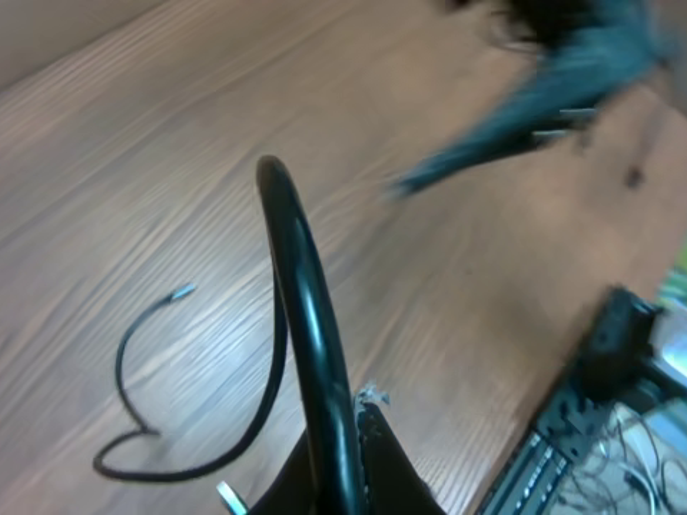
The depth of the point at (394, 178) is 64cm.
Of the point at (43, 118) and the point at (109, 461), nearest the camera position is the point at (109, 461).
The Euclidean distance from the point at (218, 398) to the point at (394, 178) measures 36cm.
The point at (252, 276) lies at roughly 55cm from the camera.
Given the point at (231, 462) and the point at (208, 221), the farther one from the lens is the point at (208, 221).
